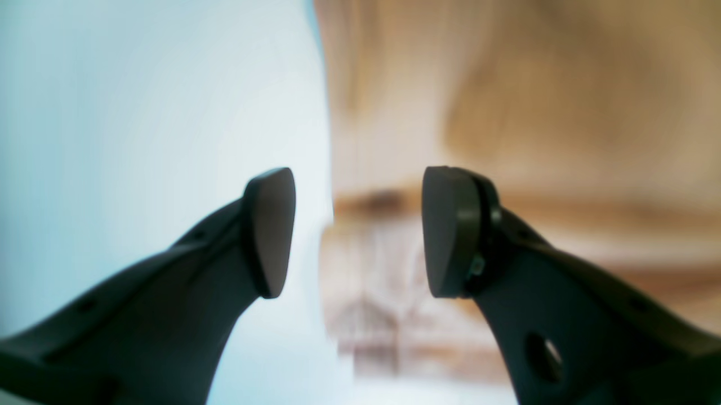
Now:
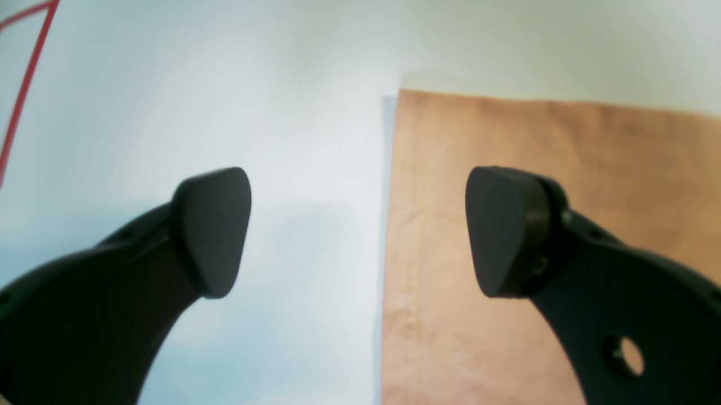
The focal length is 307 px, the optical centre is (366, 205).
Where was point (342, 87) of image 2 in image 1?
out of view
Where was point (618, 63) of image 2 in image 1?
out of view
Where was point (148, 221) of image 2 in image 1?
on the gripper
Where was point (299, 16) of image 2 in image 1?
out of view
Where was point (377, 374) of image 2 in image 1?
out of view
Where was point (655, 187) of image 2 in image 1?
out of view
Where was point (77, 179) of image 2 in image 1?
out of view
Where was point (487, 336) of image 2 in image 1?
out of view
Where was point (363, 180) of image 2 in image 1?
out of view
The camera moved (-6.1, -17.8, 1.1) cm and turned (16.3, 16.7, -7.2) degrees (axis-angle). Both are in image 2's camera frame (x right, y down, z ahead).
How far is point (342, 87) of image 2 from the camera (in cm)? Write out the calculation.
Same point in image 1: out of view, so can't triangulate
Depth by eye ≈ 19.9 cm
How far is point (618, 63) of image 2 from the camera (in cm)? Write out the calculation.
Same point in image 1: out of view, so can't triangulate
Depth by eye ≈ 19.1 cm
